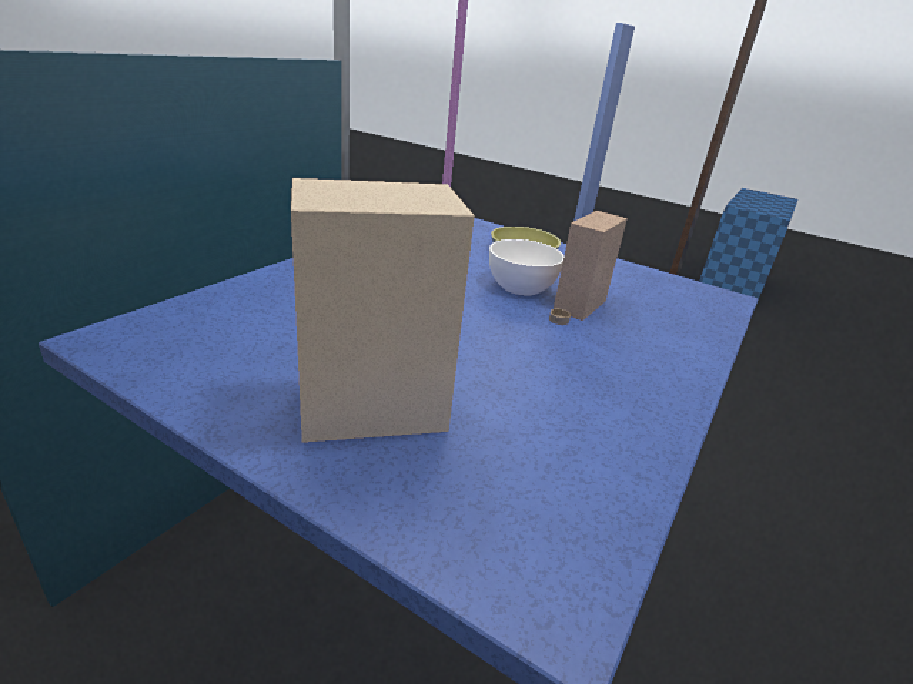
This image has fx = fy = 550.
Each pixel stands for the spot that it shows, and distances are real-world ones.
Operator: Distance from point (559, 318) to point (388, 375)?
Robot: 376 mm
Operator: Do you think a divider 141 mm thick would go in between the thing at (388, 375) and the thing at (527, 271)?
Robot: Yes
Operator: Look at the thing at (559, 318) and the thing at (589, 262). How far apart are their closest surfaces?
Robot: 10 mm
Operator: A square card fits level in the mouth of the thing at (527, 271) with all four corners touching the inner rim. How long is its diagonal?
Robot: 120 mm
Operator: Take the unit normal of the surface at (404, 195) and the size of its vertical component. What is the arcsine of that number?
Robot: 90 deg
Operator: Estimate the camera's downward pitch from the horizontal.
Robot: 29 deg
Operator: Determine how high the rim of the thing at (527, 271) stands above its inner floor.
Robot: 61 mm
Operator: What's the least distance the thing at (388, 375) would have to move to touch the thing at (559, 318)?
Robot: 255 mm
